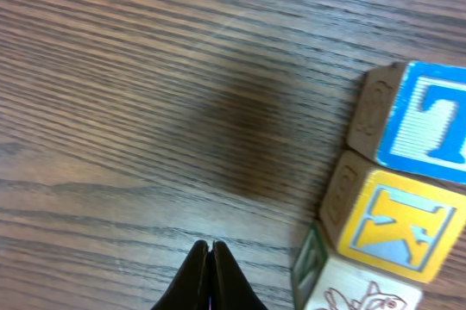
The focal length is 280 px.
Q: For a student exercise: find the displacement, in the gripper frame, from the fingertips to the block near <419, 126>. I need it in centimeters.
A: right by 5.8, up by 4.6 and forward by 0.1
